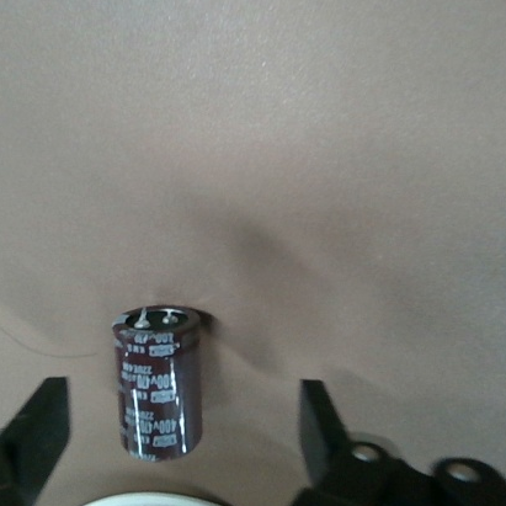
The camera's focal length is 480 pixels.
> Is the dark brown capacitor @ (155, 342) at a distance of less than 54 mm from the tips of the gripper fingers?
Yes
